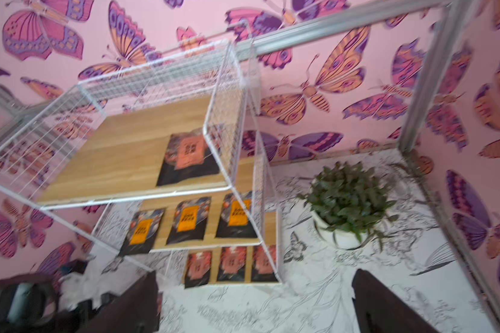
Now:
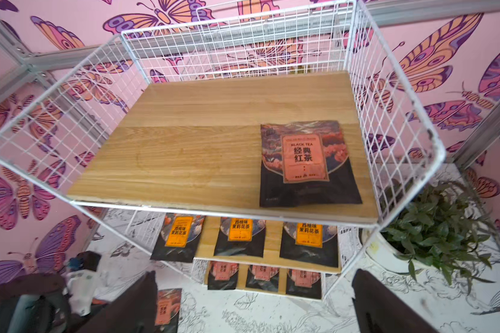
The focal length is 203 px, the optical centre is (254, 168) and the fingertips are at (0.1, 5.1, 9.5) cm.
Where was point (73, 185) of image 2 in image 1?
[42, 195]
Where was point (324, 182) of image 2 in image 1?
[199, 165]
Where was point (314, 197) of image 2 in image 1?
[190, 174]
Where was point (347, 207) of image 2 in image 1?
[209, 177]
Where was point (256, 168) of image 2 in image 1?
[161, 163]
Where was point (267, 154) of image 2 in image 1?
[169, 153]
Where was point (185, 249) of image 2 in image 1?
[144, 244]
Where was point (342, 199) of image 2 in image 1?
[207, 172]
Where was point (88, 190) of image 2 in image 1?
[52, 196]
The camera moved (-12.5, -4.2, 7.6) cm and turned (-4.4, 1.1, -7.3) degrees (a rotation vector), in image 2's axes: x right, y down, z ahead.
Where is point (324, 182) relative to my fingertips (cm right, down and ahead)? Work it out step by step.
Same point in image 1: (199, 165)
Lens distortion: small
Without the rotation = (199, 165) rotated by (4.4, -1.1, 7.3) degrees = (196, 142)
Disparity in x = 196 - 324 = -128 px
Pixels from centre = 196 - 254 = -58 px
Depth = (focal length * move right - pixels from centre * move ahead) / disparity = (203 * (-12.5) - (-58) * 7.6) / (-128) = (-2537.5 - (-440.8)) / (-128) = -2096.7 / (-128) = 16.4 cm
Right of the camera = (x - centre x) * depth / focal length = (324 - 254) * 16.4 / 203 = 5.7 cm
Down from the camera = (y - centre y) * depth / focal length = (182 - 168) * 16.4 / 203 = 1.1 cm
From the fingertips = (right, down, depth) - fingertips = (5.7, 1.1, 16.4) - (0.1, 5.1, 9.5) = (5.6, -4.0, 6.9) cm
Would closing now pinch that exact spot? no
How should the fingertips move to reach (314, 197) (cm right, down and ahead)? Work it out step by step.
Same point in image 1: (190, 174)
Lens distortion: small
Without the rotation = (190, 174) rotated by (4.4, -1.1, 7.3) degrees = (186, 150)
Disparity in x = 186 - 314 = -128 px
Pixels from centre = 186 - 254 = -68 px
Depth = (focal length * move right - pixels from centre * move ahead) / disparity = (203 * (-12.5) - (-68) * 7.6) / (-128) = (-2537.5 - (-516.8)) / (-128) = -2020.7 / (-128) = 15.8 cm
Right of the camera: about 4.6 cm
Down from the camera: about 2.1 cm
From the fingertips = (right, down, depth) - fingertips = (4.6, 2.1, 15.8) - (0.1, 5.1, 9.5) = (4.5, -3.0, 6.3) cm
Would closing now pinch that exact spot? no
